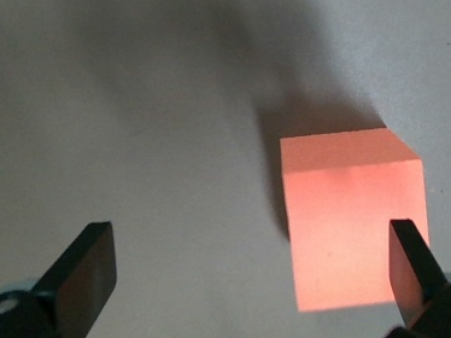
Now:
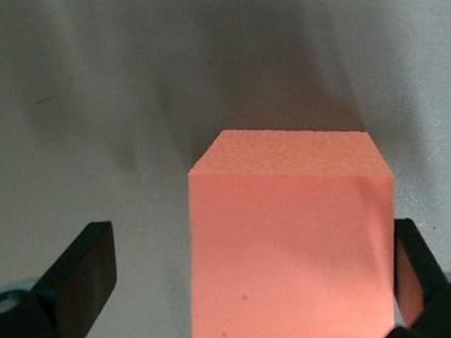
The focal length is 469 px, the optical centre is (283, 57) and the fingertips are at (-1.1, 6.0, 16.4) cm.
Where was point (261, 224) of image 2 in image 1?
[335, 204]
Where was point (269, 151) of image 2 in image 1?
[326, 151]
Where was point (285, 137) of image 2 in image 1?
[330, 138]
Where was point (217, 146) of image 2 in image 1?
[286, 152]
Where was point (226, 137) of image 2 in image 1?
[286, 144]
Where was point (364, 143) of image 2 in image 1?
[390, 136]
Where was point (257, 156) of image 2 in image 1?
[320, 155]
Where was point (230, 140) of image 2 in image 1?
[292, 146]
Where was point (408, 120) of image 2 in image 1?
[416, 115]
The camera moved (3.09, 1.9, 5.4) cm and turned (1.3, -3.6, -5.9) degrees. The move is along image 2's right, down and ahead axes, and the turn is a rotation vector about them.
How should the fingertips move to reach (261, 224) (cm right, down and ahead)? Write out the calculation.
Same point in image 1: (335, 204)
Lens distortion: small
Without the rotation = (335, 204) rotated by (-1.3, 3.6, 5.9) degrees = (349, 223)
Disparity in x = 349 - 261 = 88 px
Pixels from centre = 349 - 283 = 66 px
Depth = (focal length × move right - pixels from centre × move ahead) / disparity = (469 × 3.09 - 66 × 5.4) / 88 = (1449.21 - 356.4) / 88 = 1092.81 / 88 = 12.4 cm
Right of the camera = (x - centre x) × depth / focal length = (261 - 283) × 12.4 / 469 = -0.6 cm
Down from the camera = (y - centre y) × depth / focal length = (224 - 57) × 12.4 / 469 = 4.4 cm
From the fingertips = (right, down, depth) - fingertips = (-0.6, 4.4, 12.4) - (-1.1, 6.0, 16.4) = (0.5, -1.6, -4.0) cm
Would the fingertips close on that exact spot? no
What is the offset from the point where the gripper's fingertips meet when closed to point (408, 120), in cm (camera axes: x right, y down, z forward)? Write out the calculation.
Same point in image 1: (416, 115)
Lens distortion: small
Without the rotation = (416, 115) rotated by (-1.3, 3.6, 5.9) degrees = (441, 142)
Disparity in x = 441 - 408 = 33 px
Pixels from centre = 441 - 283 = 158 px
Depth = (focal length × move right - pixels from centre × move ahead) / disparity = (469 × 3.09 - 158 × 5.4) / 33 = (1449.21 - 853.2) / 33 = 596.01 / 33 = 18.1 cm
Right of the camera = (x - centre x) × depth / focal length = (408 - 283) × 18.1 / 469 = 4.8 cm
Down from the camera = (y - centre y) × depth / focal length = (120 - 57) × 18.1 / 469 = 2.4 cm
From the fingertips = (right, down, depth) - fingertips = (4.8, 2.4, 18.1) - (-1.1, 6.0, 16.4) = (5.9, -3.6, 1.7) cm
Would the fingertips close on that exact spot? no
